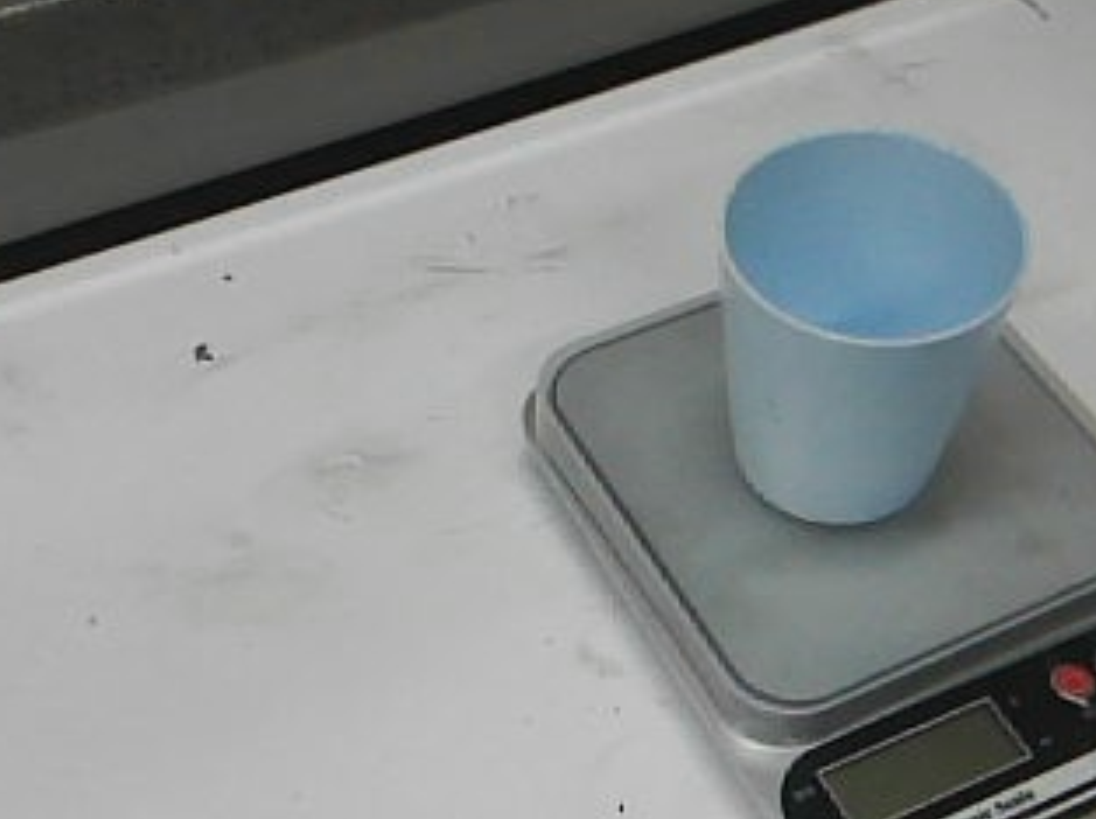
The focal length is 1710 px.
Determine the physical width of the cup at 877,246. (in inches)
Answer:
2.6 in.
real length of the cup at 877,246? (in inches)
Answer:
3.9 in.
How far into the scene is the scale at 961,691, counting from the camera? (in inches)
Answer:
18.0 in.
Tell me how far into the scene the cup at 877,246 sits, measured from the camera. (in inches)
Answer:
18.0 in.
